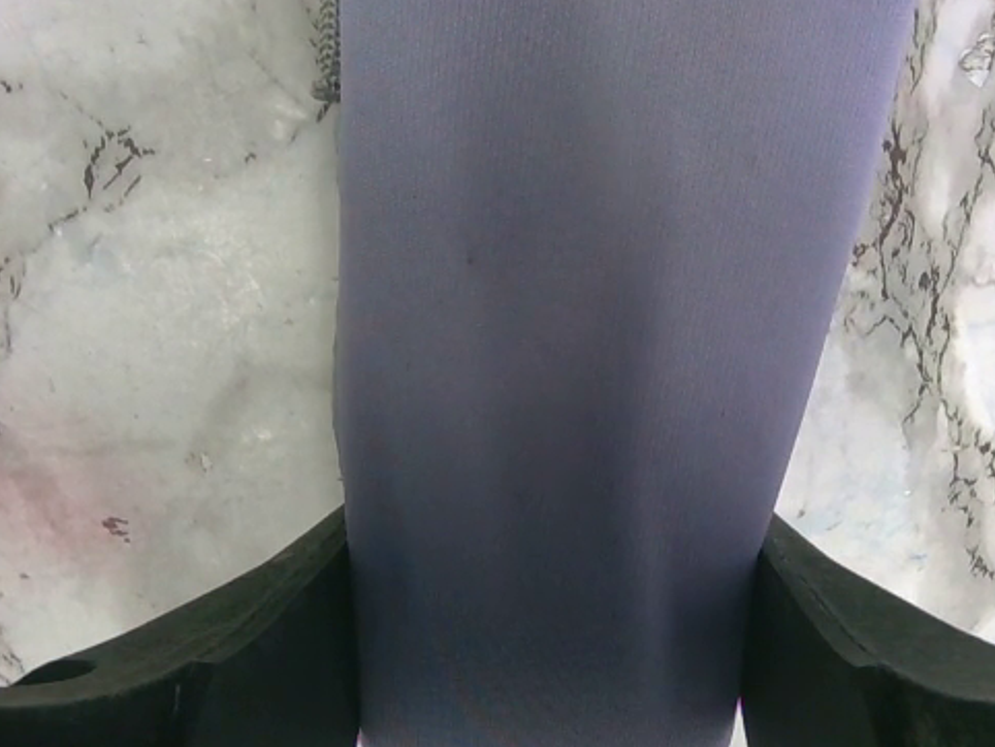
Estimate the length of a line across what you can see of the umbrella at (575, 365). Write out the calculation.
Actual span ≈ 6.1 cm
Opposite edges: (337, 364), (816, 368)
Apparent span = √((816 − 337)² + (368 − 364)²) = 479 px
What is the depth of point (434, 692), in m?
0.12
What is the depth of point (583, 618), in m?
0.11
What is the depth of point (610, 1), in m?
0.08
